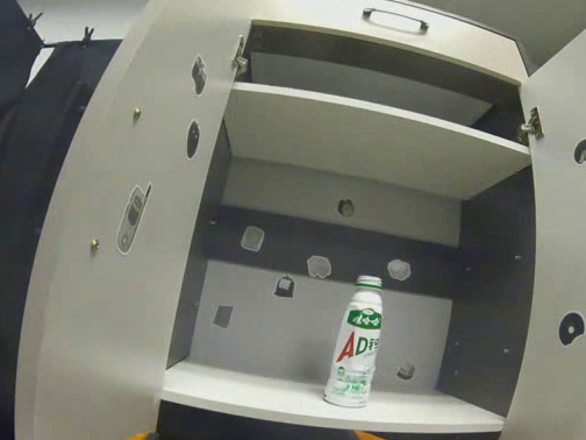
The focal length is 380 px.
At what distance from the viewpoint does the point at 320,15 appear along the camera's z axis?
0.50 meters

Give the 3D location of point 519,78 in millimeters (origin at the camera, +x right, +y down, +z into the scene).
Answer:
(378, -275, 492)

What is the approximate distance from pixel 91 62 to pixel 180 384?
102.8cm

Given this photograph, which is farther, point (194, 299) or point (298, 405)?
point (194, 299)

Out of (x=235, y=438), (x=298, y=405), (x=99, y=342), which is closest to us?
(x=99, y=342)

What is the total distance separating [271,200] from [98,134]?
1.696ft

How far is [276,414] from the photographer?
34.8 centimetres

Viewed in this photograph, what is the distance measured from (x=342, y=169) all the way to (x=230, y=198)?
21.7 cm

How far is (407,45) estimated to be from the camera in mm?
495

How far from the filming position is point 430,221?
696 millimetres

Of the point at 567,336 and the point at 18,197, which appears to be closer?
the point at 567,336

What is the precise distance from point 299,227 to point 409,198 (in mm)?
231

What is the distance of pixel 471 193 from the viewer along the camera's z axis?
2.179 ft

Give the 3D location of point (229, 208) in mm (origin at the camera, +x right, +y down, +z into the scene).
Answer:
(-116, -24, 675)

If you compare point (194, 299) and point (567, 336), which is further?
point (194, 299)

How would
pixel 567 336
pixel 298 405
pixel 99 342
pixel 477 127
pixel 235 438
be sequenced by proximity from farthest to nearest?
pixel 477 127 → pixel 235 438 → pixel 298 405 → pixel 567 336 → pixel 99 342

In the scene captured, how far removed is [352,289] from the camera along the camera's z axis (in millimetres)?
644

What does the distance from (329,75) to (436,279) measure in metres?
0.46

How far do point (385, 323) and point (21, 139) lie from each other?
99.3cm

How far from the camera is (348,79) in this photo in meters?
0.61

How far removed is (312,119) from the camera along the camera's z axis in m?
0.53

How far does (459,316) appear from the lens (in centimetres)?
60.7

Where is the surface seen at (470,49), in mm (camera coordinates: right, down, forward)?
(296, -323, 502)
